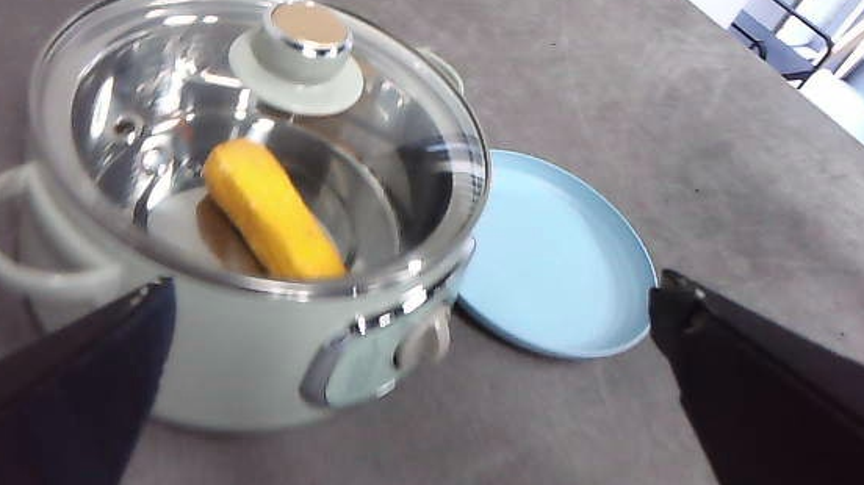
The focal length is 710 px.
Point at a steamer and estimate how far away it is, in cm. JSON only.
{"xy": [251, 244], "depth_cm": 40.3}
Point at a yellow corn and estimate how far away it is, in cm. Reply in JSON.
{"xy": [273, 211], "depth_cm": 39.6}
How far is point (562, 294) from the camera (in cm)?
53.7
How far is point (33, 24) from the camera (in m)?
0.577
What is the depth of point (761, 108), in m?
0.901
